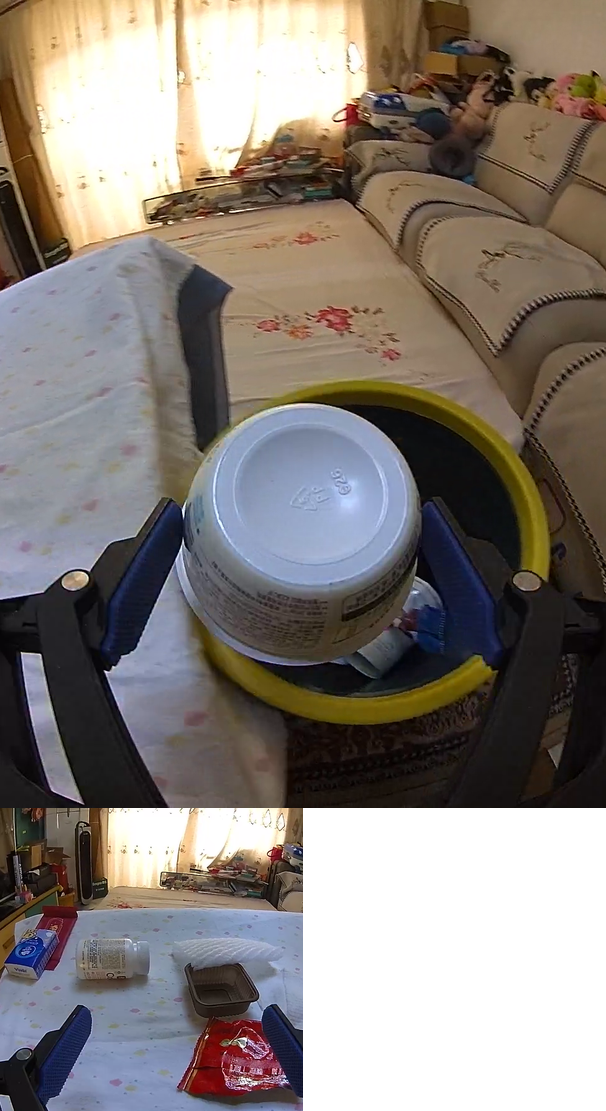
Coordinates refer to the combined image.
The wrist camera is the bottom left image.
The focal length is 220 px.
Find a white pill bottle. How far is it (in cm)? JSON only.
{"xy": [112, 959], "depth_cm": 23.1}
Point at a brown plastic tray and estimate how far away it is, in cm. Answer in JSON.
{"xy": [221, 989], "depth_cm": 25.3}
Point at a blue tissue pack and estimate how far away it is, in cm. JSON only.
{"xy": [32, 954], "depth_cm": 23.7}
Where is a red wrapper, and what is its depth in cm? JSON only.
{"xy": [233, 1061], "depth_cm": 16.0}
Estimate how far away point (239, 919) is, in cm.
39.1
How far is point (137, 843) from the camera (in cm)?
249.8
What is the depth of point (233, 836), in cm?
241.3
